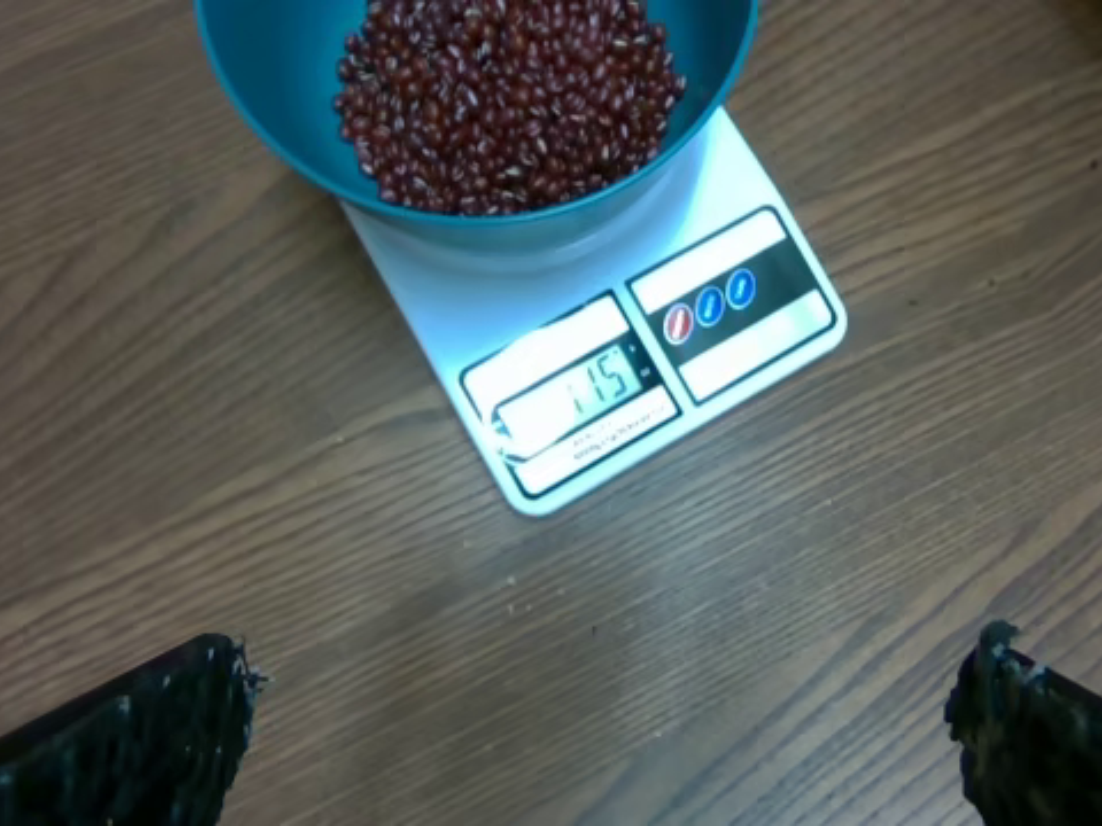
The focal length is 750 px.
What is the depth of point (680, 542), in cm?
29.4
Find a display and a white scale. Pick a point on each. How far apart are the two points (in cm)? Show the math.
Display: pixel (588, 391), depth: about 28.6 cm
White scale: pixel (602, 336), depth: about 28.8 cm
Offset in the image plane: about 2.2 cm
Depth offset = 28.8 - 28.6 = 0.2 cm
Straight-line distance = sqrt(offset in the image plane^2 + depth offset^2) = sqrt(2.2^2 + 0.2^2) = 2.2 cm
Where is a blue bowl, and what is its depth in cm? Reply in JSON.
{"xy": [272, 37], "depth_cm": 24.6}
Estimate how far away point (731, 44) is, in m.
0.23
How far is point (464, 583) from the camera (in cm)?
28.9
